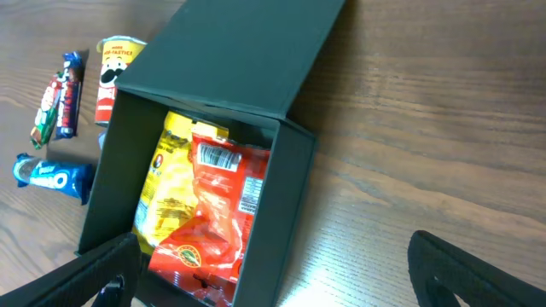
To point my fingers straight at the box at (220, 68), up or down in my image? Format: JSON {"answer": "up"}
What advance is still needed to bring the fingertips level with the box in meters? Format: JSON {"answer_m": 0.177}
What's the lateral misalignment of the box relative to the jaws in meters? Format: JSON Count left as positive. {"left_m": 0.045}
